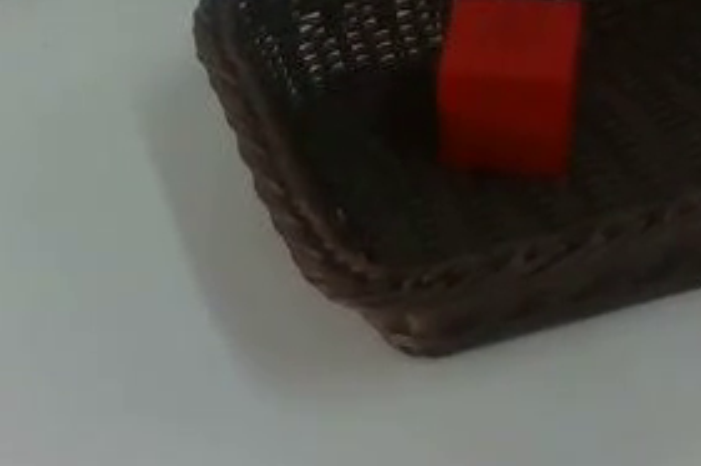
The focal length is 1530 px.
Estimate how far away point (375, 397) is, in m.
0.55
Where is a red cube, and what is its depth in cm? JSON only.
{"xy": [510, 53], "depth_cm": 56.8}
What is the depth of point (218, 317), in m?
0.59
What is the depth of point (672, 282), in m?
0.56
